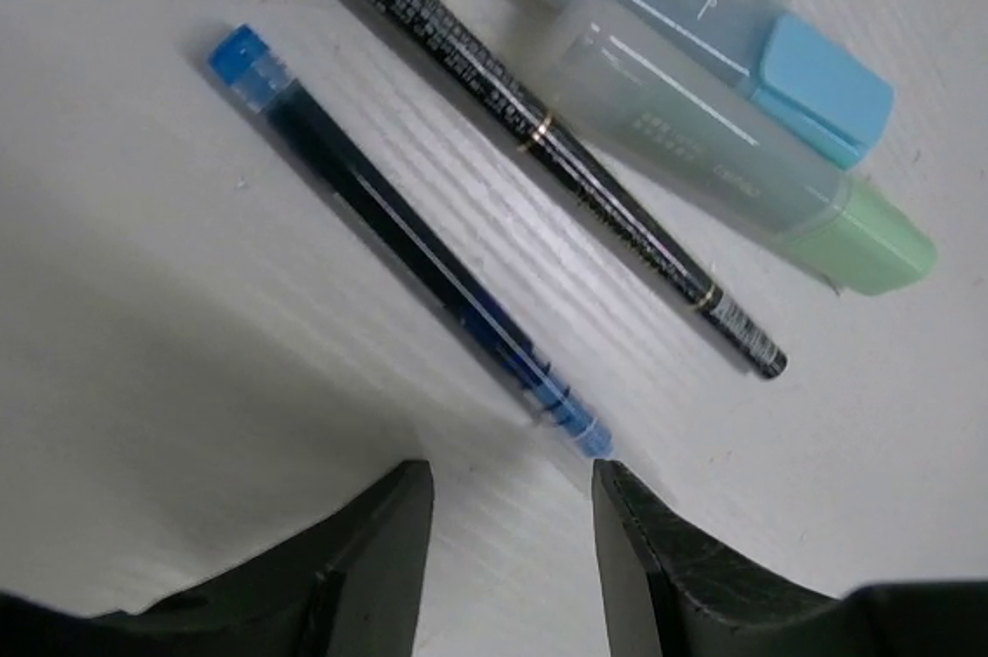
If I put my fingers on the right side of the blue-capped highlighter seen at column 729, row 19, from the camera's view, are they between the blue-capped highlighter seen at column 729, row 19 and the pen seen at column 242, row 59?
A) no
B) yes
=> A
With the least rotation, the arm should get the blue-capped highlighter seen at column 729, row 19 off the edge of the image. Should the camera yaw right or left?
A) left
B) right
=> A
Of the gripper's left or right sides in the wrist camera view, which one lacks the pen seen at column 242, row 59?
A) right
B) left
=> A
